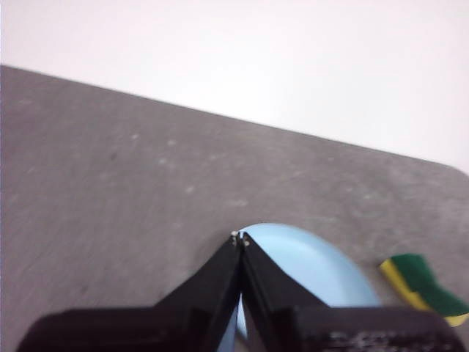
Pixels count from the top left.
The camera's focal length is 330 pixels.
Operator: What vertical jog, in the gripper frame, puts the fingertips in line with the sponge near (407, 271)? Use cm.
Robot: It's 22.3cm down in the gripper's frame.
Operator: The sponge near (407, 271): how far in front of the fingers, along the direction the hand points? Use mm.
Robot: That'd be 285mm.
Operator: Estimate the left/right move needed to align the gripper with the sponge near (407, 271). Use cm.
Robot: From here, 23.9cm right.
